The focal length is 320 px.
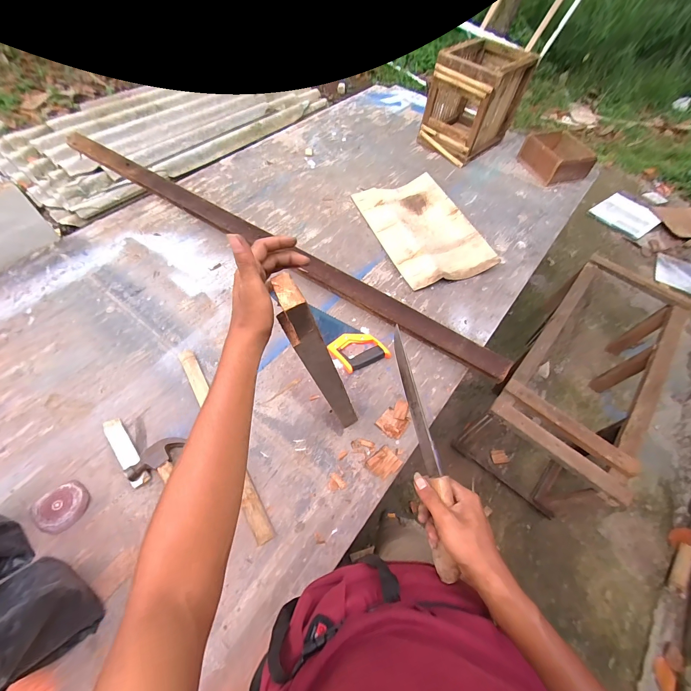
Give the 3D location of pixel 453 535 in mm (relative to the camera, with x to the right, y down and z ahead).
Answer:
(130, 229, 387)

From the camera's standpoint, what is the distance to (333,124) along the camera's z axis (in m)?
1.495

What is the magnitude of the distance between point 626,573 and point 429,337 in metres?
1.331

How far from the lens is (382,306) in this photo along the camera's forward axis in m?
0.883

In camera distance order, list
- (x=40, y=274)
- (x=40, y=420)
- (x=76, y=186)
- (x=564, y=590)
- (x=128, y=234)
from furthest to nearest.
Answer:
1. (x=76, y=186)
2. (x=564, y=590)
3. (x=128, y=234)
4. (x=40, y=274)
5. (x=40, y=420)

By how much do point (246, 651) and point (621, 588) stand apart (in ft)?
4.759

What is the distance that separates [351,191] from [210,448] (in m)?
1.164

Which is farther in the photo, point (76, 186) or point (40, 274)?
point (76, 186)

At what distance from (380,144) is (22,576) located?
5.579 feet

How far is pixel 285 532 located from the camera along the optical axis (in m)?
0.629

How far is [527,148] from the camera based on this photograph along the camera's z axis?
135.3cm

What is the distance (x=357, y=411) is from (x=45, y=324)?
33.22 inches

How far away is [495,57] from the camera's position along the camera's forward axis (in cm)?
129.5

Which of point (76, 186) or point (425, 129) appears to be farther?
point (76, 186)

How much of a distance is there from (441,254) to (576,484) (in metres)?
1.066

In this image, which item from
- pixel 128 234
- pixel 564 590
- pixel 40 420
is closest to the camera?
pixel 40 420

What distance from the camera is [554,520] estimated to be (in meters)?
1.308

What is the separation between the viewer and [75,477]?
2.169 ft

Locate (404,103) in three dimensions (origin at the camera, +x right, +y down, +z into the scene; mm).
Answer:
(296, -1224, 1625)

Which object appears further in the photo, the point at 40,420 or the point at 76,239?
the point at 76,239

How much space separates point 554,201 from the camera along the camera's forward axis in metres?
1.261

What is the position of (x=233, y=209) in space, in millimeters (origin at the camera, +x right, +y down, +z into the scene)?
(-394, -481, 1134)

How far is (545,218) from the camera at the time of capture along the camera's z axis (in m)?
1.204
